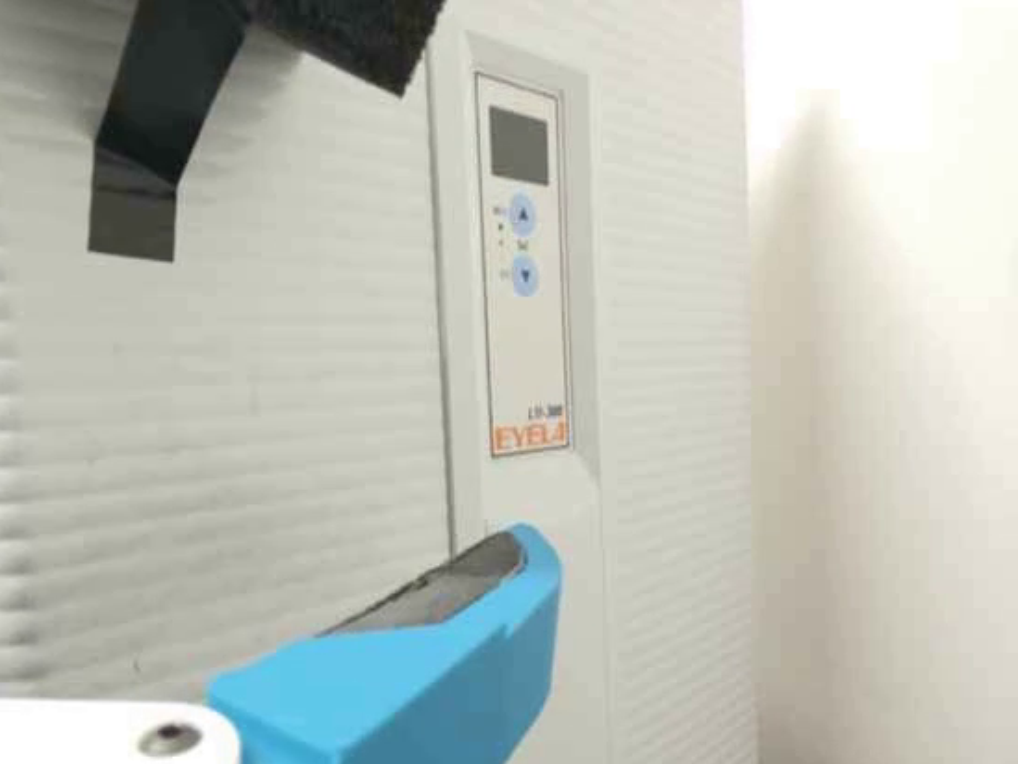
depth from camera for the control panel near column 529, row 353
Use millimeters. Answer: 236 mm.
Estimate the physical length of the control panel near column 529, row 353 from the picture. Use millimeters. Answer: 104 mm.
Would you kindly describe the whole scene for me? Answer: A pale appliance with a ribbed surface fills most of the view, with a narrow panel marked EYELA in orange set into its front. Black tape and a dark, fuzzy piece are at the upper left, and a blue gripper finger with a grey pad reaches in from below. A bright, plain white area is on the right.
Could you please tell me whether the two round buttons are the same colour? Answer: Yes, both are light blue.
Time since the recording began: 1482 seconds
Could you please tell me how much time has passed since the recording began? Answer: 1482 seconds
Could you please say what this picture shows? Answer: It shows a close view of a pale, ribbed piece of equipment labelled EYELA, with a blue gripper finger in front of it.
